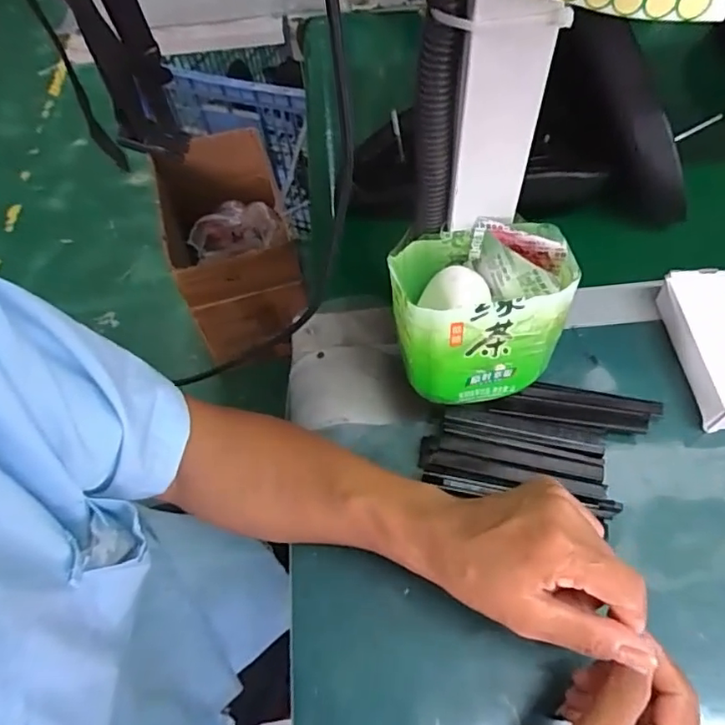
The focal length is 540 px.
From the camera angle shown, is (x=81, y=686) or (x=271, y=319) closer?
(x=81, y=686)

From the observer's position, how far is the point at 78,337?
1.012 ft

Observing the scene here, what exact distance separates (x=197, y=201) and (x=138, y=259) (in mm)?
401

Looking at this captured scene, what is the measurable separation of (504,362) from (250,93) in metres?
1.202

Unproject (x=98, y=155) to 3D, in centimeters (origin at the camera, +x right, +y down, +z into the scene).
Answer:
(-92.6, -72.4, 190.1)

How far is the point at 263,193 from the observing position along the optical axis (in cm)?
133.9

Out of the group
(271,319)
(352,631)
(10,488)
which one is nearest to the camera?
(10,488)

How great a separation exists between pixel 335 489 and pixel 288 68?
228.1 cm

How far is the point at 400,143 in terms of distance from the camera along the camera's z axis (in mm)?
523

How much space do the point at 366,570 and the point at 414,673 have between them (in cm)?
6.6

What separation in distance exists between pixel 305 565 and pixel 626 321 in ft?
1.072

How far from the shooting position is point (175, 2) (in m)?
0.819

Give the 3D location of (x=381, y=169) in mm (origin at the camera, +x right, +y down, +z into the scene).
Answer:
(18, -187, 527)

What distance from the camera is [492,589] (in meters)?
0.272

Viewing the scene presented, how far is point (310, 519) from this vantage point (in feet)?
1.097

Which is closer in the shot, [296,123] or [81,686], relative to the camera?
[81,686]

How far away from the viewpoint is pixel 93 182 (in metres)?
1.862

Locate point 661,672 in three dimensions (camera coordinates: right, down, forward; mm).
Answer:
(149, 155, 271)

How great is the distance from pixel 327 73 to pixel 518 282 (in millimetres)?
615

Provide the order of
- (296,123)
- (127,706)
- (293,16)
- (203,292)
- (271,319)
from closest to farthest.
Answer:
(127,706), (293,16), (203,292), (271,319), (296,123)

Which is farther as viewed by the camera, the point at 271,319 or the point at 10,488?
the point at 271,319

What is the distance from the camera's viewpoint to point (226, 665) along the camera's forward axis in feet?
1.519

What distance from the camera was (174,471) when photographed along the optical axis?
358 mm
